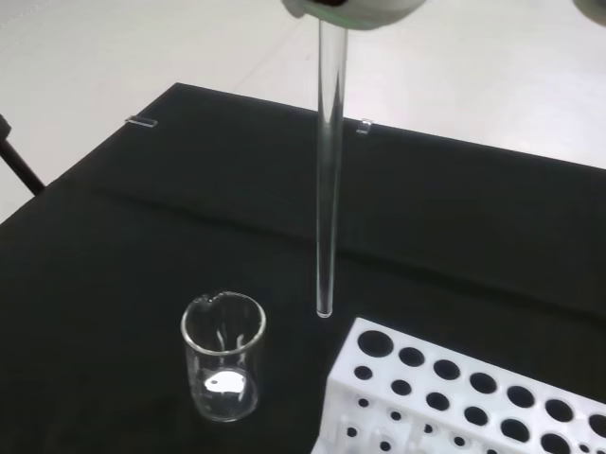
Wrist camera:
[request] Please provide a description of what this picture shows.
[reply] A clear glass rod is held upright above a black-covered table on which a small empty glass beaker and a white rack with round holes stand.
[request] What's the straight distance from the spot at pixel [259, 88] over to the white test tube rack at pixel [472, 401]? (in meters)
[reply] 1.611
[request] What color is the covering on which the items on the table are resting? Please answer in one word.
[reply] Black
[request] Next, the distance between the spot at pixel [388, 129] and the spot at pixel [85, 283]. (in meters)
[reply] 0.527
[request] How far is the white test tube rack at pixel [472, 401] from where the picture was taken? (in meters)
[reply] 0.443
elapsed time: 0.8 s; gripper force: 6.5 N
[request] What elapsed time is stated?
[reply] The stated elapsed time is 0.8 s.
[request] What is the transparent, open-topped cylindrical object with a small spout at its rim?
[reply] It is a small glass beaker.
